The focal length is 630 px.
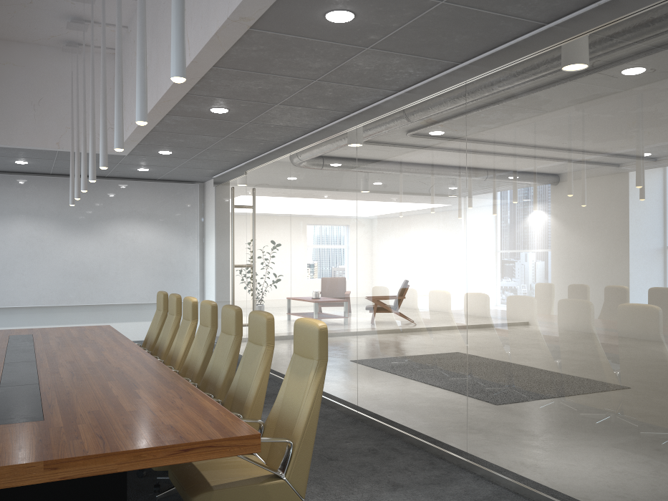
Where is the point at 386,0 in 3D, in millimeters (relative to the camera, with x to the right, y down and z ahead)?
(345, -1632, 4166)

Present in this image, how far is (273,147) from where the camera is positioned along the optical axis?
30.9 ft

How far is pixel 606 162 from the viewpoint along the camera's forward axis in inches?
165

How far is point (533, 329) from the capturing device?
4758 millimetres

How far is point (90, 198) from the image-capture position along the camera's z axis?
40.7ft

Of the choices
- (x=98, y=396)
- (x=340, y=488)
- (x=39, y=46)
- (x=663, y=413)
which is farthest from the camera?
(x=39, y=46)

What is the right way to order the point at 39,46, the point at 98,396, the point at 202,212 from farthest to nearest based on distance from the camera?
the point at 202,212 → the point at 39,46 → the point at 98,396

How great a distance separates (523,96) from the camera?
4877mm

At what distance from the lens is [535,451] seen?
15.5ft

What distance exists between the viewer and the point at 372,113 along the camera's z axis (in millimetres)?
6911

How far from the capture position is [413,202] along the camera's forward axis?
20.5 ft

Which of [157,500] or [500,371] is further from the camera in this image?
[500,371]

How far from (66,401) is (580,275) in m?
3.53

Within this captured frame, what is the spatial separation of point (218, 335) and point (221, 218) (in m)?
2.29

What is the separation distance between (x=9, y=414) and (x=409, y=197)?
3989mm

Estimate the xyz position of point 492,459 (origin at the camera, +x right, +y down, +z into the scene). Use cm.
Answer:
(129, 171, 516)

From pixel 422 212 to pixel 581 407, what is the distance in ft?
7.96

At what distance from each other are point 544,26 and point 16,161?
9.10 metres

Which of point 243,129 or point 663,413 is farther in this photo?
point 243,129

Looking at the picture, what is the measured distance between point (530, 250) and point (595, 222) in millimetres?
625

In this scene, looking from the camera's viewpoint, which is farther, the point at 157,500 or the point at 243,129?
the point at 243,129

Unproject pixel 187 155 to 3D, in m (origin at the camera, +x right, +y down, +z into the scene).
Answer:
(-2.34, -1.51, 10.14)

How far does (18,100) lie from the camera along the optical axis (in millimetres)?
9184
